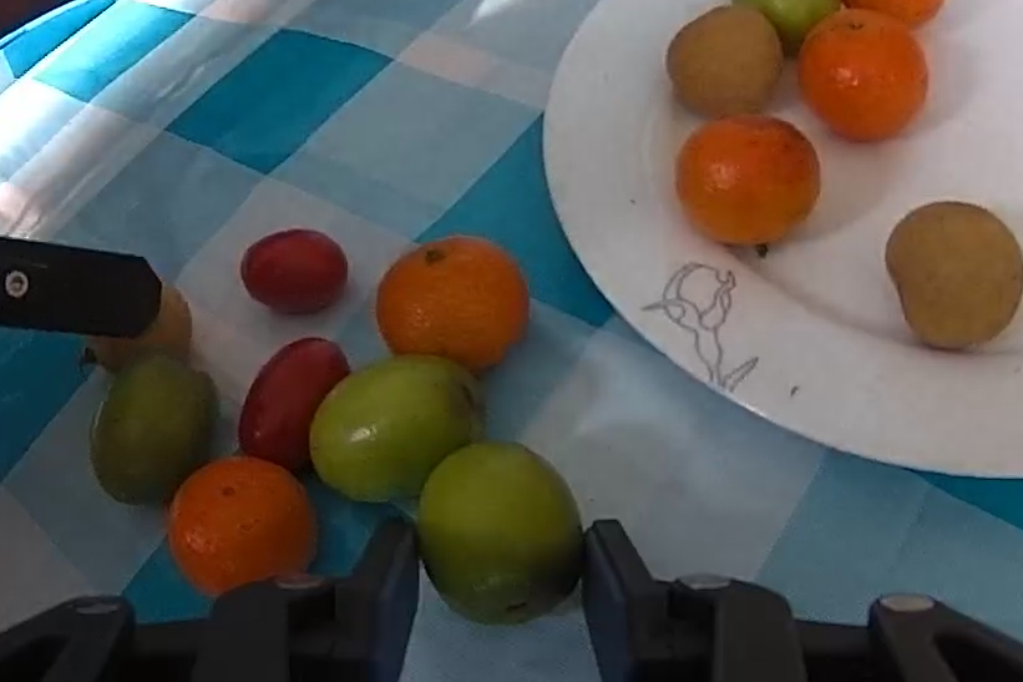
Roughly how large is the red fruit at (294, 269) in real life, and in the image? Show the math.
Physical span: about 2.1 cm
Edges: (294, 228), (294, 316)
Apparent span = 316 - 228 = 88 px
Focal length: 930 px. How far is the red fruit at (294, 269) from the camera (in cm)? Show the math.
Distance = focal length * physical span / apparent span = 930 * 2.1 / 88 = 22.2 cm
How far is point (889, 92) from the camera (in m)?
0.197
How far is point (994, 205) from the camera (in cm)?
19.3
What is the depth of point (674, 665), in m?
0.093
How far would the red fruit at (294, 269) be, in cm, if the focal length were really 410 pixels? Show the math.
Distance = focal length * physical span / apparent span = 410 * 2.1 / 88 = 9.8 cm
